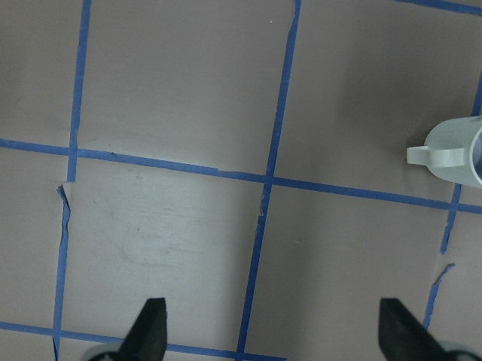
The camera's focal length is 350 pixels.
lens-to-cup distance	352mm
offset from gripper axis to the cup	Right by 198mm; up by 65mm
